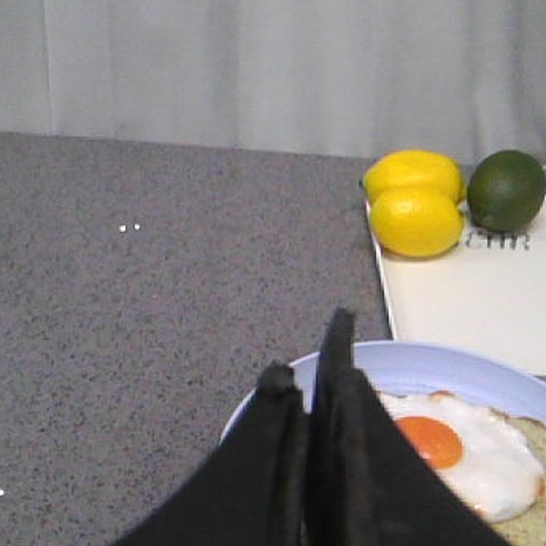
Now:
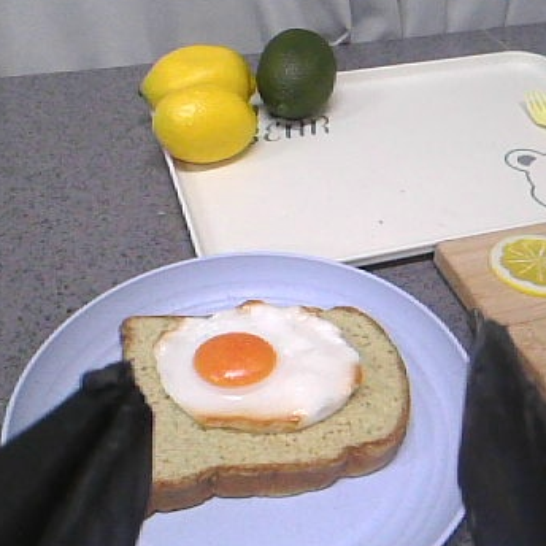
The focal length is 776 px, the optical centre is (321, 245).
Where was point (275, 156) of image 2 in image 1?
[474, 262]
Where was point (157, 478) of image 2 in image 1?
hidden
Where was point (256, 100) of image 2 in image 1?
[463, 207]
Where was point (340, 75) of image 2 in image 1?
out of view
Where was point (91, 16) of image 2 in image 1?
[327, 109]
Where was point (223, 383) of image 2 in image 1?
hidden
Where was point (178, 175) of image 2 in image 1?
[383, 262]
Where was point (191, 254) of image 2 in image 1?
[387, 336]
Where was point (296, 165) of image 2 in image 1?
[493, 275]
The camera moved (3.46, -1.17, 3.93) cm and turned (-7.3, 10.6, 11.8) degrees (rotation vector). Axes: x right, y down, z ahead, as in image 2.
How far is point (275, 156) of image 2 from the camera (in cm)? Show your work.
In image 1: (474, 262)
Lens distortion: small
Corrected for the turn = (474, 262) rotated by (7.3, -10.6, -11.8) degrees = (320, 147)
Parallax in x = 320 - 275 = 45 px
Pixels from centre = 320 - 321 = -1 px
Depth = (focal length * move right - pixels from centre * move ahead) / parallax = (776 * 3.46 - (-1) * 3.93) / 45 = (2684.96 - (-3.93)) / 45 = 2688.89 / 45 = 59.8 cm
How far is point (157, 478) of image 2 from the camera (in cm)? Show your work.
In image 1: hidden, so can't triangulate
Depth ≈ 34.4 cm
